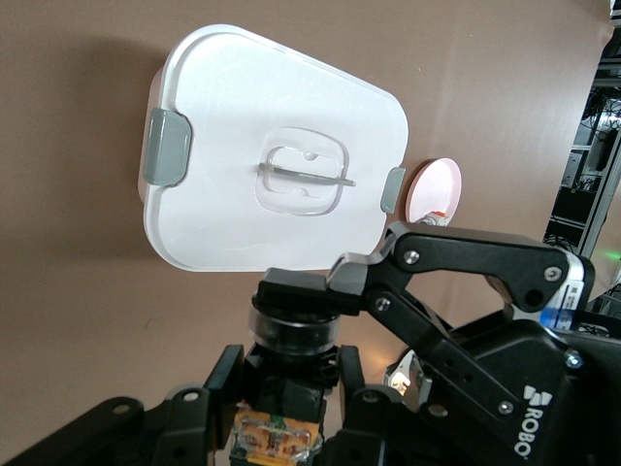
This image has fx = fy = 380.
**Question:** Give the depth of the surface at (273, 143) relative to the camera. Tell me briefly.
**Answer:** Looks like 392 millimeters.

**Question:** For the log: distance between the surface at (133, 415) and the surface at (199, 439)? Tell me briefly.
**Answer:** approx 29 millimeters

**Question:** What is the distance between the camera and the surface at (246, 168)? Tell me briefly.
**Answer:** 383 millimeters from the camera.

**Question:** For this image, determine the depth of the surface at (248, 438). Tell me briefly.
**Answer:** Maybe 133 millimeters.

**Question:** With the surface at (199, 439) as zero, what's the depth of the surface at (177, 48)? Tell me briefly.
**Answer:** 228 millimeters more distance.

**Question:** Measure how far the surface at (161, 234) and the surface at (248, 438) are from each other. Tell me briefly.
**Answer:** Estimated: 258 millimeters.

